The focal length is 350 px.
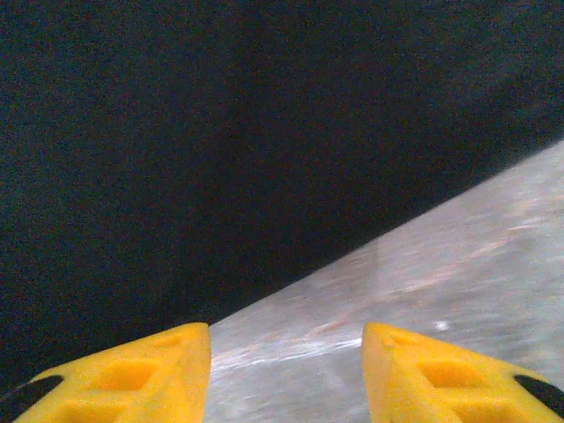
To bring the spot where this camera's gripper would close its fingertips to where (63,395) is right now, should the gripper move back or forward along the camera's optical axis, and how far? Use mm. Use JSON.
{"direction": "back", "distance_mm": 36}

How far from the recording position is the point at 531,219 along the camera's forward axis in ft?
0.41

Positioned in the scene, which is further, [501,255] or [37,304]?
[37,304]

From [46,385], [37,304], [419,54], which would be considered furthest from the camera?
[37,304]

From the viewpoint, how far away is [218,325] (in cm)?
13.8

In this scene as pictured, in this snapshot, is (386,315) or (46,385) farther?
(386,315)

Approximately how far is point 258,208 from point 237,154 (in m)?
0.02

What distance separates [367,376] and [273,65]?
0.10 metres

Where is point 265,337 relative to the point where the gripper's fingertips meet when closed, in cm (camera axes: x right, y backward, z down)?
(-0.8, -4.4, 1.6)

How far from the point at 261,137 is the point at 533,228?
106 mm

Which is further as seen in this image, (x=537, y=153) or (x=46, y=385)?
(x=537, y=153)

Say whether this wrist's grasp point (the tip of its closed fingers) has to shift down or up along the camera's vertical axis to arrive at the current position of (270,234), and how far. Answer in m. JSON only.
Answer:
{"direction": "up", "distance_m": 0.025}

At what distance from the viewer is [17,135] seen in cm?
13.1

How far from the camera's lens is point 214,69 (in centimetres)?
12.3

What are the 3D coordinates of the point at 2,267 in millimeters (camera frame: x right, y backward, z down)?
(-120, -144, 25)

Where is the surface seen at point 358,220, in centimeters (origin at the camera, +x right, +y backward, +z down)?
(2.7, -12.9, 0.5)

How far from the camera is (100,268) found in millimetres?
142

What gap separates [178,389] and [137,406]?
0.044ft

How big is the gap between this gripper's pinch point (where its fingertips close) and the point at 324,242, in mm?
46

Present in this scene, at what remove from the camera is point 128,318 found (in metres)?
0.14

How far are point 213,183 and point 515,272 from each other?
0.389 feet

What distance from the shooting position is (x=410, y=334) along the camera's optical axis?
3.20 inches

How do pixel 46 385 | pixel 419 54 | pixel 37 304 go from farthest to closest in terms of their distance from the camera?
pixel 37 304, pixel 419 54, pixel 46 385

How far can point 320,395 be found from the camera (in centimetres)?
13.9

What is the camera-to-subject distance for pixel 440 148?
0.406 ft

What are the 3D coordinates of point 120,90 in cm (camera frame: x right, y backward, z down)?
(-6.1, -12.6, -4.4)

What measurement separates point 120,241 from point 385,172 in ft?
0.35
